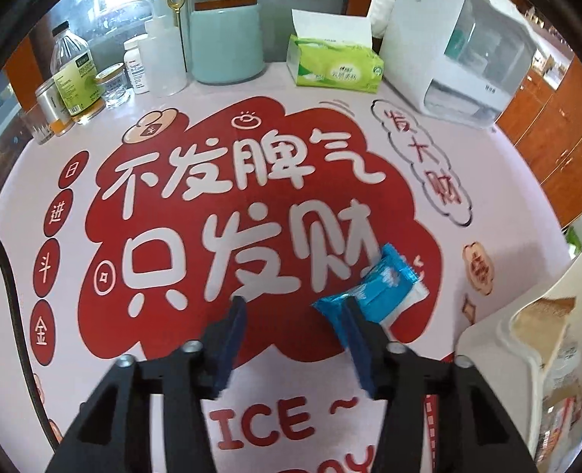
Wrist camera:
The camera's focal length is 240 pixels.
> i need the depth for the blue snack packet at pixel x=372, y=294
13.3cm.
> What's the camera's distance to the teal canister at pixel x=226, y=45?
22.4cm.
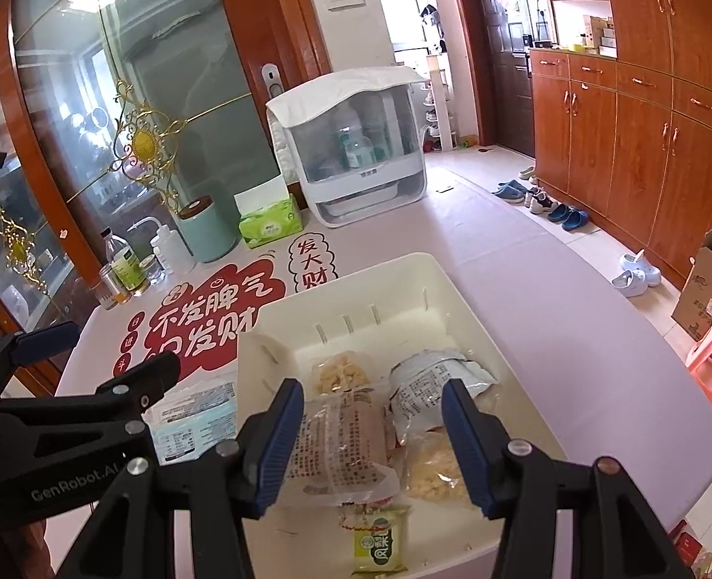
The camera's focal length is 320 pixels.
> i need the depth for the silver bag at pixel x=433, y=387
27.7cm.
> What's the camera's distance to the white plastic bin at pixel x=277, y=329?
39.6cm.
